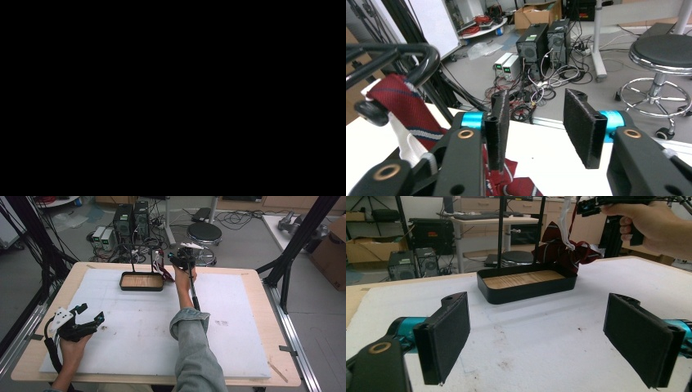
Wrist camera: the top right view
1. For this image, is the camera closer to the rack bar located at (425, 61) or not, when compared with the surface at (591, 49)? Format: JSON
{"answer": true}
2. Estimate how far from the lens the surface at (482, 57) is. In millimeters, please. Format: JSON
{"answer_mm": 2156}
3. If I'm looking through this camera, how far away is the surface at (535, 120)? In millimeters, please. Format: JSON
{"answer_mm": 1189}
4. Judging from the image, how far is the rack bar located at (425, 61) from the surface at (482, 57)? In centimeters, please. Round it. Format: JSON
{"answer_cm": 214}
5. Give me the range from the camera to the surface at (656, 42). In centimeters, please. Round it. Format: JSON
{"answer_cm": 84}
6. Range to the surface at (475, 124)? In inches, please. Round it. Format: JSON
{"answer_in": 3}
